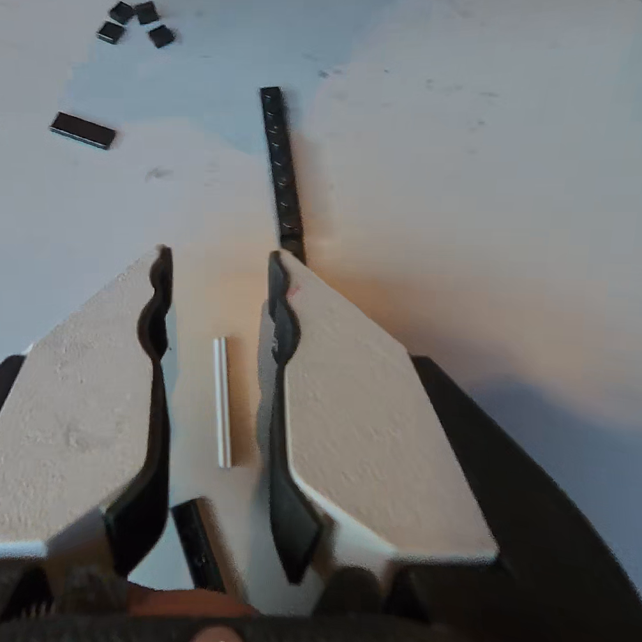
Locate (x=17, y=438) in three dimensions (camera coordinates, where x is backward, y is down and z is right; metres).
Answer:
(-0.071, 0.017, -0.046)

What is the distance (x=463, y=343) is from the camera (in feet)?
0.576

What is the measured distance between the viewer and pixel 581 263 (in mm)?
190

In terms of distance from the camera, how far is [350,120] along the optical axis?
0.196 meters

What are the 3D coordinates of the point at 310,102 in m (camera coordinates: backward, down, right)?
(-0.196, -0.085, -0.006)

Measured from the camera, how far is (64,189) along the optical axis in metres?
0.170

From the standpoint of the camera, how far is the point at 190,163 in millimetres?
181

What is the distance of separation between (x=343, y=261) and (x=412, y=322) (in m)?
0.030

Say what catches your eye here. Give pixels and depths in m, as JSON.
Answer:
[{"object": "grey table", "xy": [472, 220], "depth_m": 0.190}, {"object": "flat black tile", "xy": [82, 129], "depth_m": 0.175}, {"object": "long black studded plate", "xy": [281, 173], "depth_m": 0.178}, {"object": "short grey axle", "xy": [223, 403], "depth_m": 0.152}]

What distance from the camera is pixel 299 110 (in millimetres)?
195

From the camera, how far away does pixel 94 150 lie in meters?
0.177

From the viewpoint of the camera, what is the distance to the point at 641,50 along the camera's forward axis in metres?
0.223
